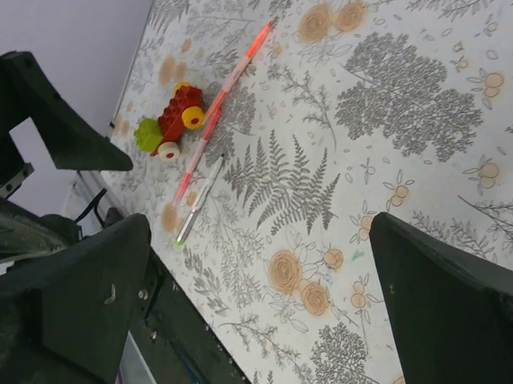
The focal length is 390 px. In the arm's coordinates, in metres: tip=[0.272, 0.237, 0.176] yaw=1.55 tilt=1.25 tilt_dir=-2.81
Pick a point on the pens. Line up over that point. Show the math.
Pens: pixel (258, 40)
Spot straight below the gripper: (441, 237)
Error right in the image ≈ -0.170 m
Error up in the image ≈ 0.221 m
Image right, in the arm's axes = (cos(yaw), sin(yaw)) = (cos(1.55), sin(1.55)) = (0.021, 1.000)
Image up, in the arm's axes = (-sin(yaw), cos(yaw)) = (-1.000, 0.021)
Move = error right × image right + error up × image up = -0.170 × (0.021, 1.000) + 0.221 × (-1.000, 0.021) = (-0.225, -0.165) m
New position = tip + move = (0.272, 0.237) + (-0.225, -0.165) = (0.047, 0.072) m
Length of the move = √((-0.225)² + (-0.165)²) = 0.279 m
Lined up already (within 0.02 m)? 0.279 ≥ 0.02, so no
